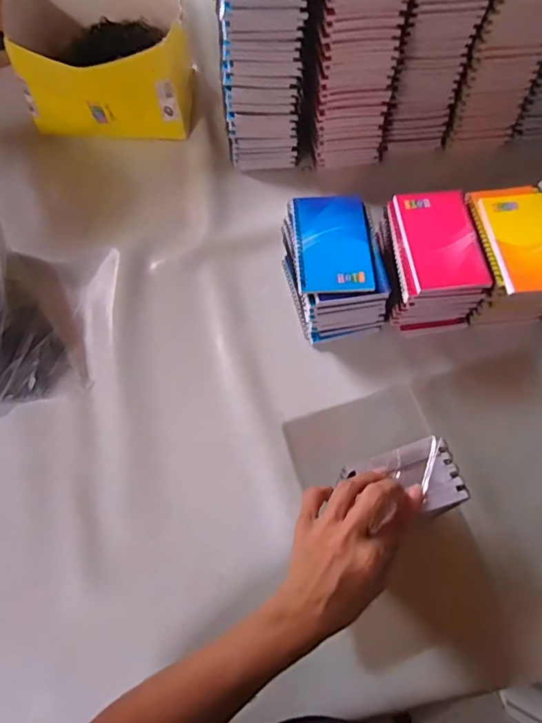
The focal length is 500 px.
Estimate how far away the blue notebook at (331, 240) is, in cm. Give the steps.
Edge pixels: (331, 197), (331, 293)
Actual span ≈ 11.0 cm
Span in the image = 293 − 197 = 96 px
Depth = focal length × actual span ÷ span in the image = 500 × 11.0 ÷ 96 = 57.3 cm
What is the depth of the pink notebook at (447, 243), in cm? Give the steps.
Edge pixels: (425, 193), (458, 291)
Actual span ≈ 11.8 cm
Span in the image = √((458 − 425)² + (291 − 193)²) = 103 px
Depth = focal length × actual span ÷ span in the image = 500 × 11.8 ÷ 103 = 57.3 cm
